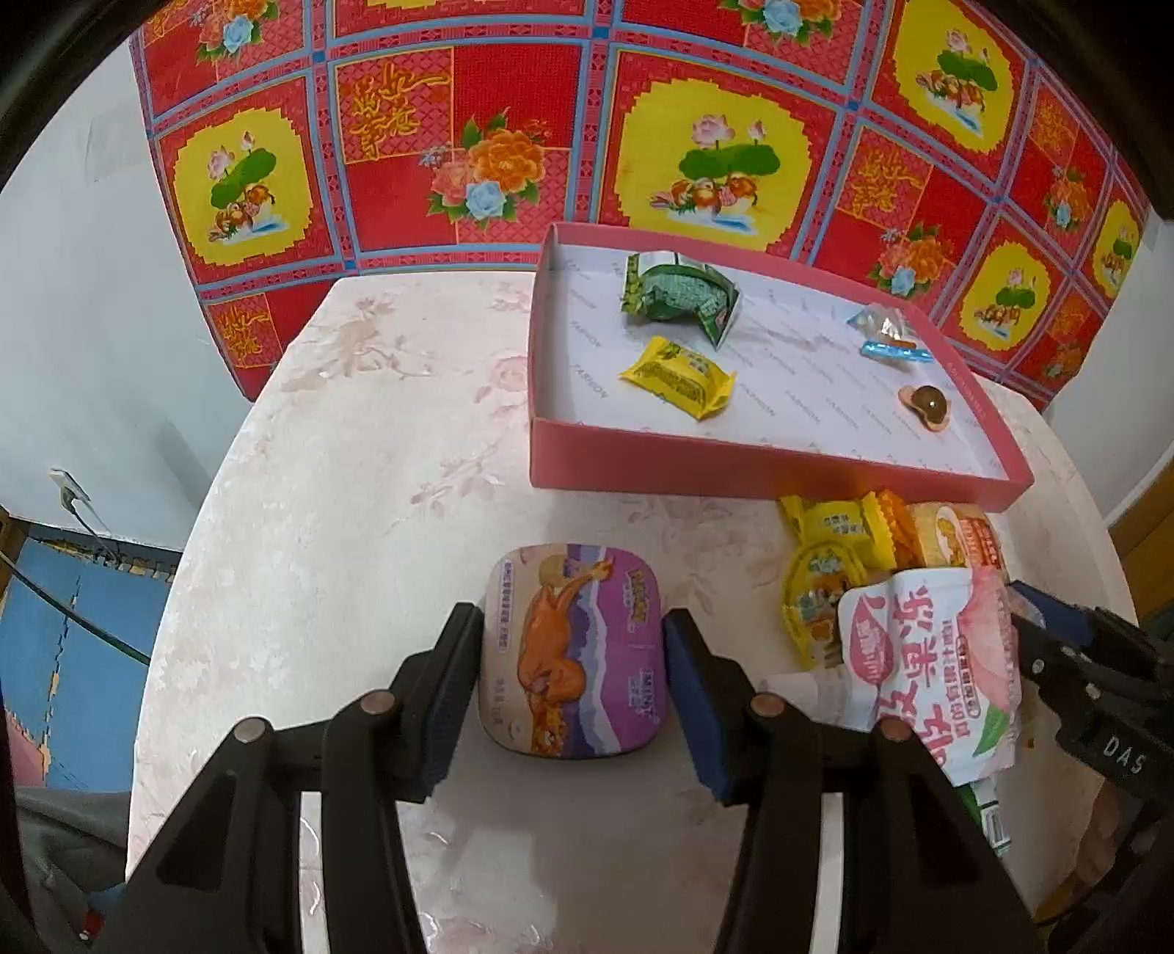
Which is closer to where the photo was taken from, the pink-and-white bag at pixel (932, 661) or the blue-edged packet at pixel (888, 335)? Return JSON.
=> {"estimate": "pink-and-white bag"}
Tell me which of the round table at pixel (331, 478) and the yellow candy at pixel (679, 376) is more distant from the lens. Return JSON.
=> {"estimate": "yellow candy"}
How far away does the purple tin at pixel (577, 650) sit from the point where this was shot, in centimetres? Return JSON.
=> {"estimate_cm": 10.5}
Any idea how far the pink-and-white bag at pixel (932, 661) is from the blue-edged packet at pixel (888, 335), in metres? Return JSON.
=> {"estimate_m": 0.227}
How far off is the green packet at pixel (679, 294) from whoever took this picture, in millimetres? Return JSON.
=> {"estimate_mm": 198}
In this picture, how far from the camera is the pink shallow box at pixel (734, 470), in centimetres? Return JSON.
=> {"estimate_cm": 14.5}
